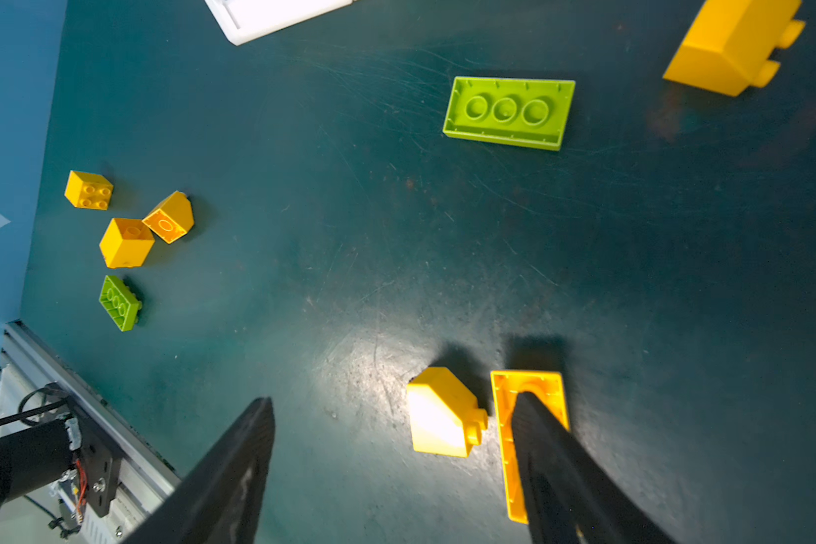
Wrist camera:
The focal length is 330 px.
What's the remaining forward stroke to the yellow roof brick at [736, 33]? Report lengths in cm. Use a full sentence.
The remaining forward travel before the fingers are even with the yellow roof brick at [736, 33] is 9 cm.
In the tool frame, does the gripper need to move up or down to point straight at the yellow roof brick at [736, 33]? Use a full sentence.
To aim directly at the yellow roof brick at [736, 33], the end effector must shift, in its own frame, up.
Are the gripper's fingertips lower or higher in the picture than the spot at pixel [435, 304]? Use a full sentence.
In the picture, the gripper's fingertips appear lower than the spot at pixel [435, 304].
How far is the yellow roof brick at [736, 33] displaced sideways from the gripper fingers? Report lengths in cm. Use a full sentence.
Relative to the jaws, the side-to-side position of the yellow roof brick at [736, 33] is 13 cm right.
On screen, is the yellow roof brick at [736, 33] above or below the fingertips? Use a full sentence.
The yellow roof brick at [736, 33] appears above the fingertips in the picture.
